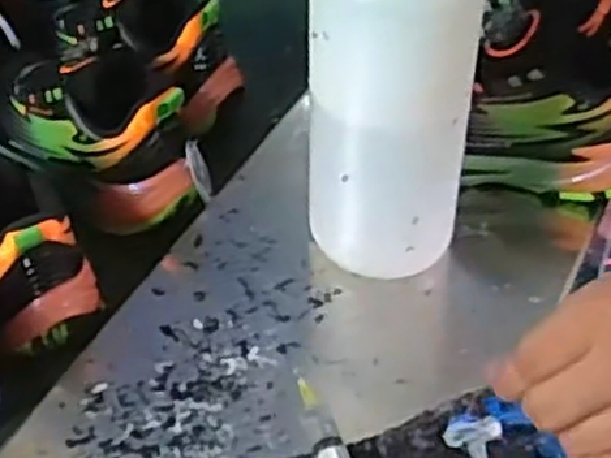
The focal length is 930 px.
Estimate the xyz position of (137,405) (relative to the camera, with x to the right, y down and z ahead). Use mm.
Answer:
(-99, 100, 541)

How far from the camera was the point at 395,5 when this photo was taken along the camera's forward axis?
0.474 m

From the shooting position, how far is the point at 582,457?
1.350 feet

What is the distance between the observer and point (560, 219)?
0.669 meters

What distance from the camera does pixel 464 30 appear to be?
495 mm

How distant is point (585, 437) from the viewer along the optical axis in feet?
1.345

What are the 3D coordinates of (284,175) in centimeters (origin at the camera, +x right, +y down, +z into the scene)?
(-1.7, -4.0, 66.8)

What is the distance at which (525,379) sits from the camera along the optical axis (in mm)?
415

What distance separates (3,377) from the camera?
1.879 ft

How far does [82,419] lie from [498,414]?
0.740 ft

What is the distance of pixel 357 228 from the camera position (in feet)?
1.934

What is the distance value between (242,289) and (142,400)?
0.100m

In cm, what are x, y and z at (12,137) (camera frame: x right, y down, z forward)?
(-22.9, -7.1, 69.5)

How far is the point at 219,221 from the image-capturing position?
0.649 metres

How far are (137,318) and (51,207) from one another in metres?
0.092
